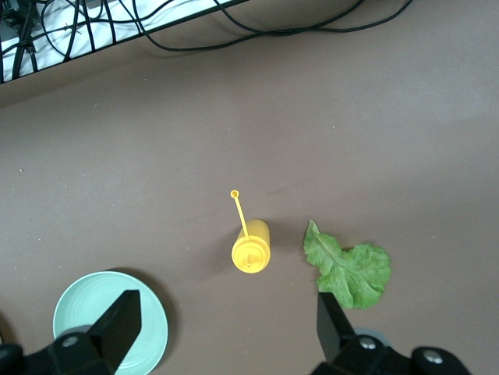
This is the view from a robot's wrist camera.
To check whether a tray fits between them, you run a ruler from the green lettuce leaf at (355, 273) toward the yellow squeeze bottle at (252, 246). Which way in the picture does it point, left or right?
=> Left
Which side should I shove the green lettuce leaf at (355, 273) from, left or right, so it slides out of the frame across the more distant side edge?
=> Right
